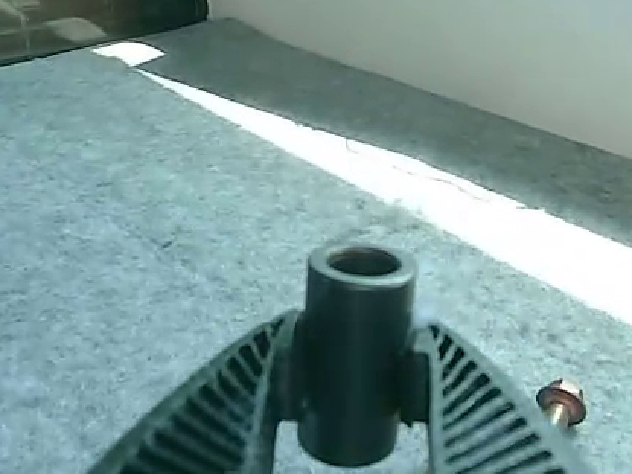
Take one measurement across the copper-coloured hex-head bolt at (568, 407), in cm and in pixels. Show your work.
Actual size ~ 1.9 cm
Endpoints: (550, 383), (579, 422)
Size in the image = sqrt((579 - 550)**2 + (422 - 383)**2) = 49 px
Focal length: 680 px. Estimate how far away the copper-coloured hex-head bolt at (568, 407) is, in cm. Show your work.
Depth = focal length * actual size / size in the image = 680 * 1.9 / 49 = 26.4 cm
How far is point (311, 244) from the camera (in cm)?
39.4
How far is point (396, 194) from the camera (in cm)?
44.8
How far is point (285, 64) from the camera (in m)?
0.658
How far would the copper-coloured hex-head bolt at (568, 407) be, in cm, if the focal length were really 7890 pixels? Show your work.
Depth = focal length * actual size / size in the image = 7890 * 1.9 / 49 = 305.9 cm
